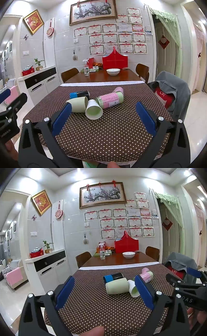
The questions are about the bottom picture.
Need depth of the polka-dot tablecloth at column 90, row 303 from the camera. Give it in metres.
0.318 m
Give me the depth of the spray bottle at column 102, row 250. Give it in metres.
1.052 m
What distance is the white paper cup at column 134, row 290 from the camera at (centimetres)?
34.2 cm
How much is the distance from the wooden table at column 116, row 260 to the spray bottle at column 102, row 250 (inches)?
9.5 in
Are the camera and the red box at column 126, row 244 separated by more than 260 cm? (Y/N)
N
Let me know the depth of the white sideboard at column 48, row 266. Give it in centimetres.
106.1 cm
